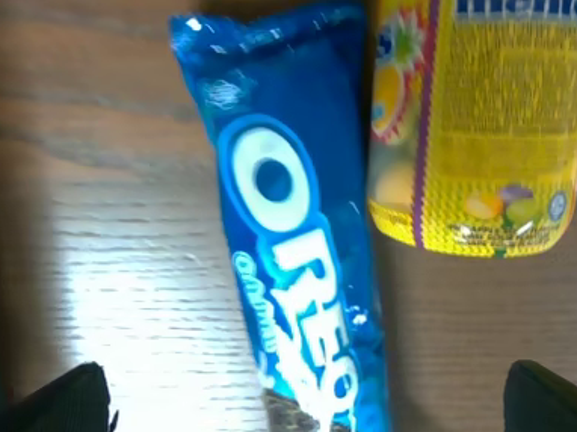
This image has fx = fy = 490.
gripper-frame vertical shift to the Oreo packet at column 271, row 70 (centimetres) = 5.3 up
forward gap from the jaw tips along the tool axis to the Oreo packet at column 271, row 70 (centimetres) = 6.8
